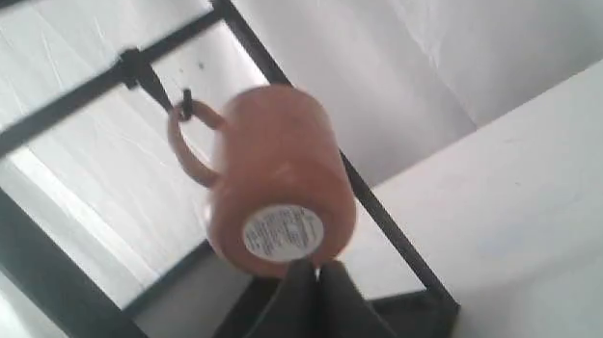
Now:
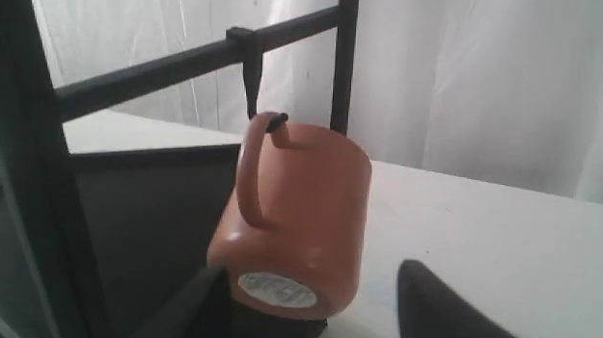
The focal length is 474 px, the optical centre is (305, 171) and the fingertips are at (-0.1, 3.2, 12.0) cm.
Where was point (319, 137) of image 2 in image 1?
[242, 98]
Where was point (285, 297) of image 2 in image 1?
[299, 239]
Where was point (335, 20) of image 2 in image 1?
[215, 16]
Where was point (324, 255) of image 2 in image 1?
[295, 167]
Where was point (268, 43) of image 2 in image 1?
[152, 53]
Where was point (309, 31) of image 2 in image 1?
[189, 33]
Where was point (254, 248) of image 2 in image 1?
[228, 200]
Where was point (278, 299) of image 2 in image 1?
[300, 248]
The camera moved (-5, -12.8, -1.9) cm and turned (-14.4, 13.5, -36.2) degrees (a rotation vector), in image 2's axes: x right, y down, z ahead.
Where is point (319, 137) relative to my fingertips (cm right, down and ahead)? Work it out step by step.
In image 1: (242, 98)
Lens distortion: small
Without the rotation = (242, 98) rotated by (14.4, -13.5, 36.2) degrees = (224, -95)
Parallax in y = -95 - 137 = -232 px
Pixels from centre = -95 - 171 = -266 px
Depth = (focal length * move down - pixels from centre * move ahead) / parallax = (474 * (-12.8) - (-266) * (-1.9)) / (-232) = (-6067.2 - 505.4) / (-232) = -6572.6 / (-232) = 28.3 cm
Right of the camera = (x - centre x) * depth / focal length = (319 - 305) * 28.3 / 474 = 0.8 cm
Down from the camera = (y - centre y) * depth / focal length = (137 - 171) * 28.3 / 474 = -2.0 cm
From the fingertips = (right, down, depth) - fingertips = (0.8, -2.0, 28.3) - (-0.1, 3.2, 12.0) = (0.9, -5.2, 16.3) cm
Would closing now pinch that exact spot? no
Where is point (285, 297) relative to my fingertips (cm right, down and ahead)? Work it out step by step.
In image 1: (299, 239)
Lens distortion: small
Without the rotation = (299, 239) rotated by (14.4, -13.5, 36.2) degrees = (188, 74)
Parallax in y = 74 - 297 = -223 px
Pixels from centre = 74 - 171 = -97 px
Depth = (focal length * move down - pixels from centre * move ahead) / parallax = (474 * (-12.8) - (-97) * (-1.9)) / (-223) = (-6067.2 - 184.3) / (-223) = -6251.5 / (-223) = 28.0 cm
Right of the camera = (x - centre x) * depth / focal length = (285 - 305) * 28.0 / 474 = -1.2 cm
Down from the camera = (y - centre y) * depth / focal length = (297 - 171) * 28.0 / 474 = 7.4 cm
From the fingertips = (right, down, depth) - fingertips = (-1.2, 7.4, 28.0) - (-0.1, 3.2, 12.0) = (-1.1, 4.2, 16.0) cm
Would closing now pinch that exact spot? no
